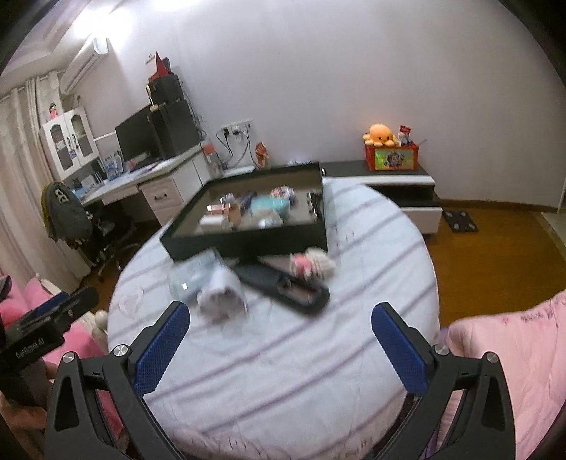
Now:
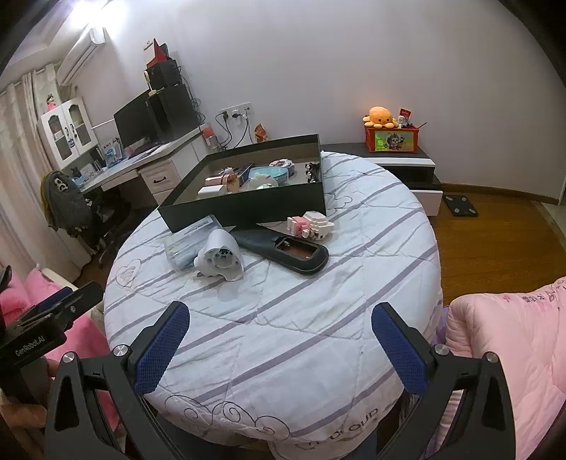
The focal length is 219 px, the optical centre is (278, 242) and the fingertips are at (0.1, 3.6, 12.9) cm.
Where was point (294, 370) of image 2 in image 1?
[295, 407]
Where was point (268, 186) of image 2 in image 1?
[270, 223]
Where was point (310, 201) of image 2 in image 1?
[312, 238]
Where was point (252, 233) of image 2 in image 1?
[254, 270]
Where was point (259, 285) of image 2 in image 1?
[262, 325]
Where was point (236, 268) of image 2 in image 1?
[239, 306]
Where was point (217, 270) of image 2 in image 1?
[221, 307]
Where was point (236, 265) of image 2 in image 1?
[239, 304]
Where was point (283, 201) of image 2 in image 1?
[284, 236]
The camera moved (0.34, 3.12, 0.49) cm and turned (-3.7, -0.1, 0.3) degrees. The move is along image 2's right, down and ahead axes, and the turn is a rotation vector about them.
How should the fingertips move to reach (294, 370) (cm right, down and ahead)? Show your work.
In image 1: (295, 407)
Lens distortion: too large to triangulate
Depth ~ 16.0 cm
Right of the camera ~ 1.3 cm
Down from the camera ~ 10.7 cm
Offset = (right, down, depth) - fingertips = (1.3, 10.7, 16.0) - (0.1, 3.6, 12.9) = (1.2, 7.1, 3.1) cm
Between the fingers? no
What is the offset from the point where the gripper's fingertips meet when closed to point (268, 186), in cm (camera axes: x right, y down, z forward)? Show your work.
In image 1: (270, 223)
Lens distortion: small
Without the rotation = (270, 223) rotated by (3.7, 0.1, -0.3) degrees = (270, 209)
Shift in y = 209 - 186 = 23 px
Pixels from centre = 209 - 242 = -33 px
Depth = (focal length * move down - pixels from centre * move ahead) / shift = (219 * 3.12 - (-33) * 0.49) / 23 = (683.28 - (-16.17)) / 23 = 699.45 / 23 = 30.4 cm
Right of the camera ~ -1.5 cm
Down from the camera ~ -8.0 cm
Offset = (right, down, depth) - fingertips = (-1.5, -8.0, 30.4) - (0.1, 3.6, 12.9) = (-1.6, -11.6, 17.5) cm
Between the fingers? no
